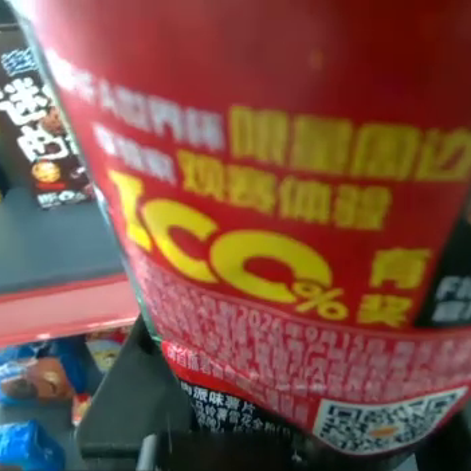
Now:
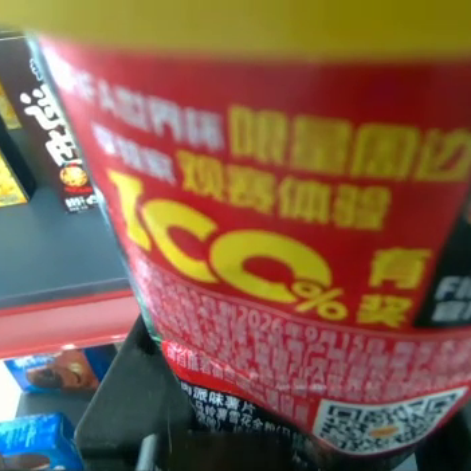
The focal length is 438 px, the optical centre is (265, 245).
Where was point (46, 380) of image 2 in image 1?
[20, 391]
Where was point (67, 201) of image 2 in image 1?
[40, 198]
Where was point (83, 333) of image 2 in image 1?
[54, 323]
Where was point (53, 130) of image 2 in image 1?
[25, 126]
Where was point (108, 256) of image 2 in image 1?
[79, 249]
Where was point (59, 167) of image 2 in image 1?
[31, 162]
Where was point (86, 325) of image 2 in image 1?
[57, 314]
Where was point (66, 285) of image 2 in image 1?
[37, 276]
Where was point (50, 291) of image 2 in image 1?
[21, 282]
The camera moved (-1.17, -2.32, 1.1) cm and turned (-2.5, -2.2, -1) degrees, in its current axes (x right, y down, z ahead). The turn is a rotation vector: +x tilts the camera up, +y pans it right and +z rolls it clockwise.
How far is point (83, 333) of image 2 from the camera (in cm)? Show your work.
Match in image 1: (54, 323)
Lens distortion: small
Corrected for the turn = (54, 323) rotated by (2.5, 2.2, 1) degrees = (75, 299)
Parallax in y = 299 - 333 = -34 px
Pixels from centre = 299 - 245 = 54 px
Depth = (focal length × move down - pixels from centre × move ahead) / parallax = (438 × (-2.32) - 54 × 1.1) / (-34) = (-1016.16 - 59.4) / (-34) = -1075.56 / (-34) = 31.6 cm
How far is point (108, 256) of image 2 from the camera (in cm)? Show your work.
Match in image 1: (79, 249)
Lens distortion: small
Corrected for the turn = (79, 249) rotated by (2.5, 2.2, 1) degrees = (99, 227)
Parallax in y = 227 - 256 = -29 px
Pixels from centre = 227 - 245 = -18 px
Depth = (focal length × move down - pixels from centre × move ahead) / parallax = (438 × (-2.32) - (-18) × 1.1) / (-29) = (-1016.16 - (-19.8)) / (-29) = -996.36 / (-29) = 34.4 cm
